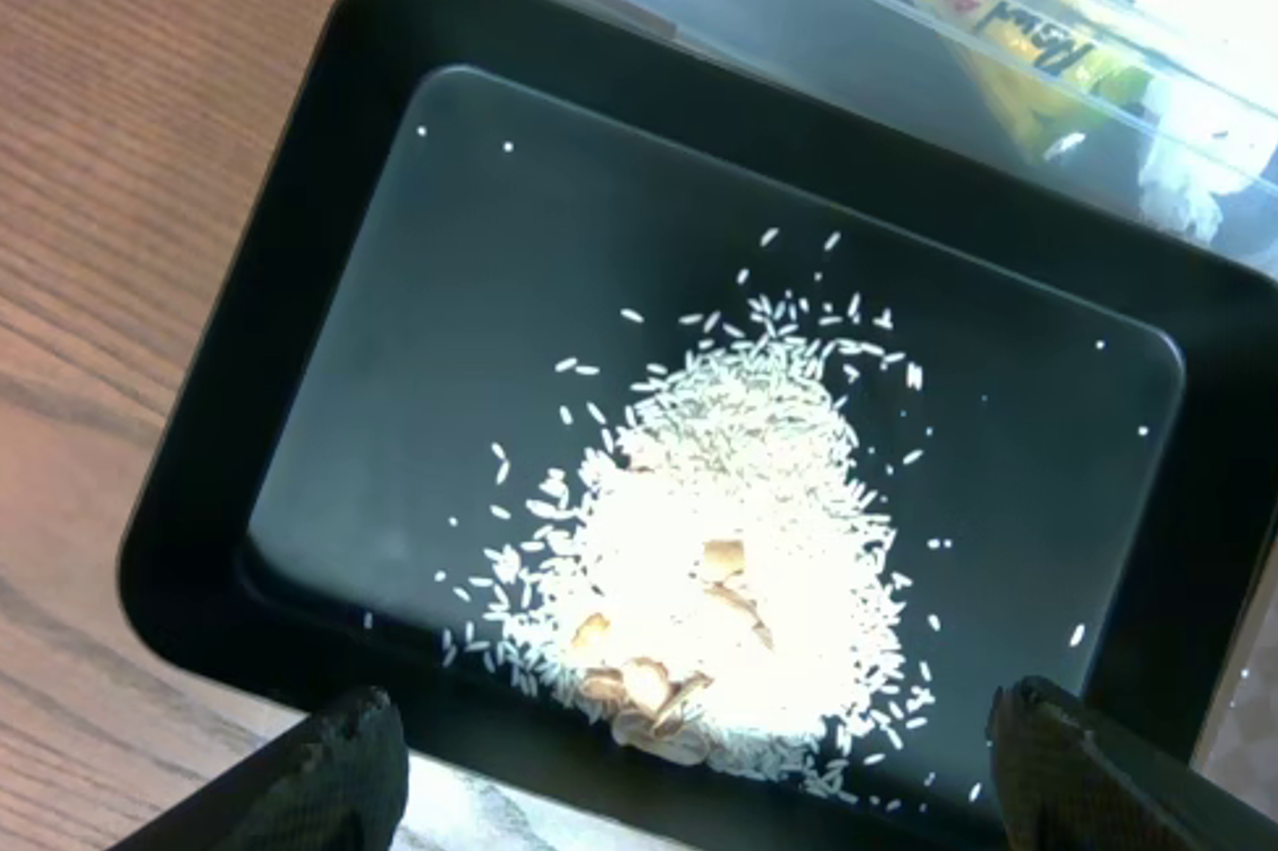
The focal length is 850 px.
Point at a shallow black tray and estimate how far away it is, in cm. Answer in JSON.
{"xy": [449, 257], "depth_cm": 24.6}
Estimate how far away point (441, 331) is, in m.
0.24
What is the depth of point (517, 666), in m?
0.24
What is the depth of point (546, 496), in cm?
24.5
